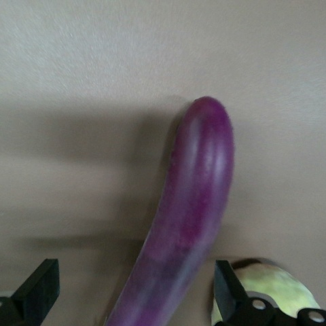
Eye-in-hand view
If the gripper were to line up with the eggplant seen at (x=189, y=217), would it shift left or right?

Hmm, right.

